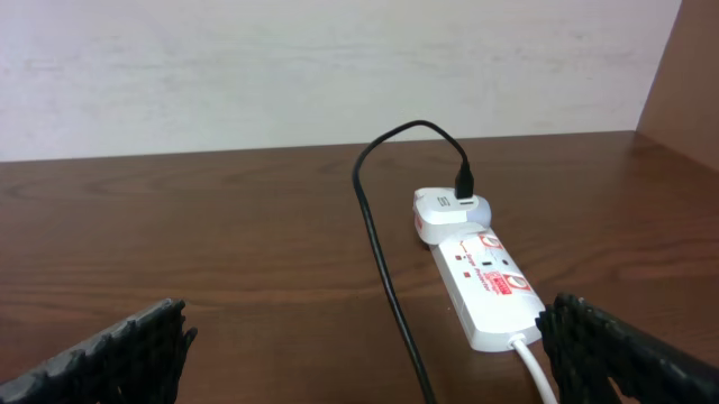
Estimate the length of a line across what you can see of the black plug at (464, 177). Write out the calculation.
Real span: about 3.4 cm
Edges: (464, 162), (464, 198)
Span in pixels = 198 - 162 = 36 px
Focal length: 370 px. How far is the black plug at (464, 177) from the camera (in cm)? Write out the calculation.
Distance from the camera = focal length * real span / span in pixels = 370 * 3.4 / 36 = 34.9 cm
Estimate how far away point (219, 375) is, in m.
0.262
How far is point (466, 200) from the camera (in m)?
0.349
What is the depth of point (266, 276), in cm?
34.9
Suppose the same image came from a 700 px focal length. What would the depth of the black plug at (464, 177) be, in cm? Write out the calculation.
Distance from the camera = focal length * real span / span in pixels = 700 * 3.4 / 36 = 66.1 cm
